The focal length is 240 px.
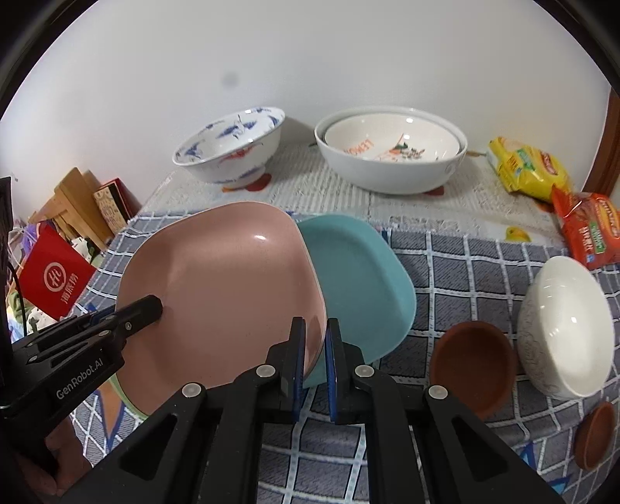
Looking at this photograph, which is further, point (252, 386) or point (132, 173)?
point (132, 173)

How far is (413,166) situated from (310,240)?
12.3 centimetres

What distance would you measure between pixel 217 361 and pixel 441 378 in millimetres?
147

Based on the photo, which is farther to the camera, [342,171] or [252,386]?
[342,171]

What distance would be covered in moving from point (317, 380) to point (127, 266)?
0.166 metres

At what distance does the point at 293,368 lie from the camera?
0.258ft

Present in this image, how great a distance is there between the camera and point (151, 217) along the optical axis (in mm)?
335

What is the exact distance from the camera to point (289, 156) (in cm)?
37.1

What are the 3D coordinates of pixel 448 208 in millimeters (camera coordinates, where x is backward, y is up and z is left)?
(-245, 65, -157)

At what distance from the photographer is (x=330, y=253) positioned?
220 millimetres

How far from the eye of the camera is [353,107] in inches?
12.93

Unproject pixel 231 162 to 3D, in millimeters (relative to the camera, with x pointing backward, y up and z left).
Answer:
(-265, 126, 104)

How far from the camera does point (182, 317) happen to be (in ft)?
0.490

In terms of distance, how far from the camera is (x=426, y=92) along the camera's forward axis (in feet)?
0.904

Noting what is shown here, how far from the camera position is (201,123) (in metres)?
0.379

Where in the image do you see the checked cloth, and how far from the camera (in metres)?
[465, 256], 0.201 metres

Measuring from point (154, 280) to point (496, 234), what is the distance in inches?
13.20

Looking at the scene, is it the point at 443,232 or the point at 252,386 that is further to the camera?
the point at 443,232
